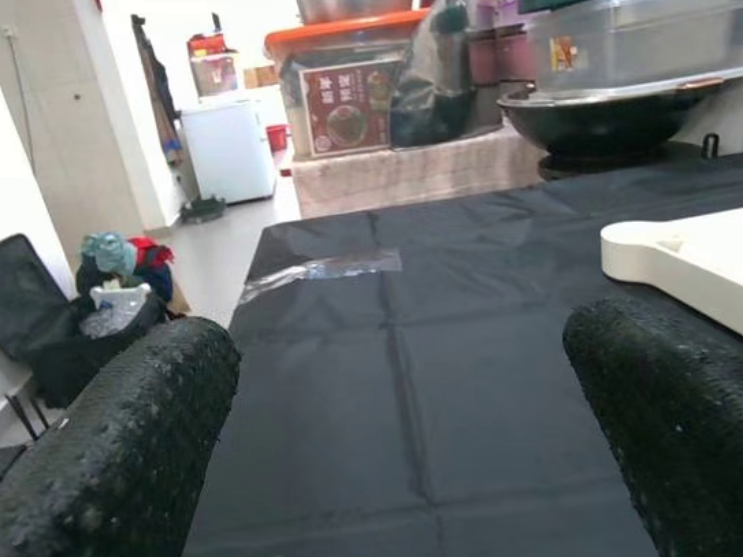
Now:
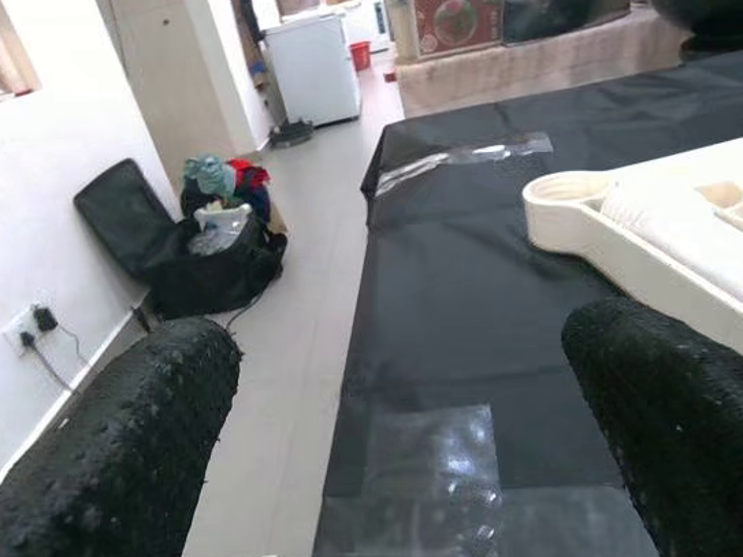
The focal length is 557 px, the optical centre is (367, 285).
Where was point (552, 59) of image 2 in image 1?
[434, 164]
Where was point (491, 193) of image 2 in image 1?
[338, 312]
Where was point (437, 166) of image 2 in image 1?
[294, 280]
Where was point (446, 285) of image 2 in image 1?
[273, 414]
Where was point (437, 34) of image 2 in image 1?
[330, 136]
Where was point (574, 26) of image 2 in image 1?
[452, 136]
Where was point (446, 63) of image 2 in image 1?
[338, 162]
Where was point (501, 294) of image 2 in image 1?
[320, 426]
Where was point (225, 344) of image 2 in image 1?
on the gripper
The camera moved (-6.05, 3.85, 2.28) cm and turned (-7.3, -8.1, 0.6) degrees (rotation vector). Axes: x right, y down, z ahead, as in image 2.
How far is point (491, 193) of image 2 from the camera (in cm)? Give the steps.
In image 1: (338, 312)
Lens distortion: small
With the camera's turn undone = (338, 312) rotated by (7.3, 8.1, -0.6) degrees = (417, 241)
Shift in x = 417 - 491 = -74 px
Pixels from centre = 417 - 367 = 50 px
Depth = (focal length · move right - pixels from centre · move ahead) / shift = (557 · (-6.05) - 50 · 2.28) / (-74) = (-3369.85 - 114) / (-74) = -3483.85 / (-74) = 47.1 cm
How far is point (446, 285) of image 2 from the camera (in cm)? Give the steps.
In image 1: (273, 414)
Lens distortion: small
With the camera's turn undone = (273, 414) rotated by (7.3, 8.1, -0.6) degrees = (355, 340)
Shift in x = 355 - 446 = -91 px
Pixels from centre = 355 - 367 = -12 px
Depth = (focal length · move right - pixels from centre · move ahead) / shift = (557 · (-6.05) - (-12) · 2.28) / (-91) = (-3369.85 - (-27.36)) / (-91) = -3342.49 / (-91) = 36.7 cm
